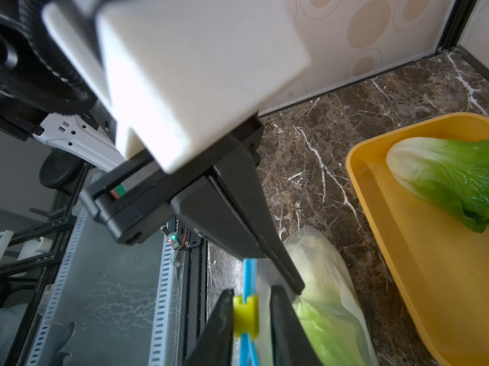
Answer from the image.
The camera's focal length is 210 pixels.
hand lateral shift for the yellow plastic tray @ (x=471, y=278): Right: 34 cm
gripper advance to level with the yellow plastic tray: 16 cm
